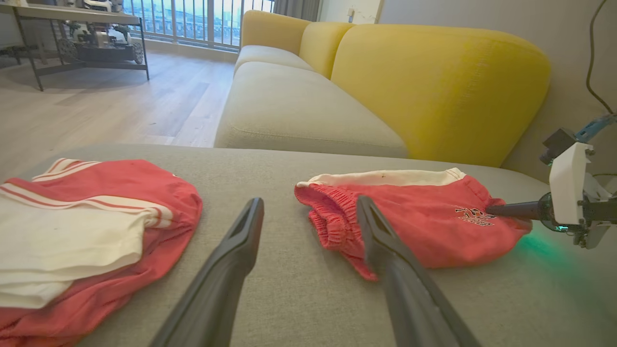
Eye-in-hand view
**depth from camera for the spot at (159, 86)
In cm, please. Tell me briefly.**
Somewhere near 186.8 centimetres.

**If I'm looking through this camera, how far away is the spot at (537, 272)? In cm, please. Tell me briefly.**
It's roughly 27.3 centimetres from the lens.

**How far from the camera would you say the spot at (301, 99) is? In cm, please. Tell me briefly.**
That's 80.1 centimetres.

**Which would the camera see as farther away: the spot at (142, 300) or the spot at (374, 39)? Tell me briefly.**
The more distant is the spot at (374, 39).

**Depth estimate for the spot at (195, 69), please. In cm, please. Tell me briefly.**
It's roughly 261.4 centimetres from the lens.

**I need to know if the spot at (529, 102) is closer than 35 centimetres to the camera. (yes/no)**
no

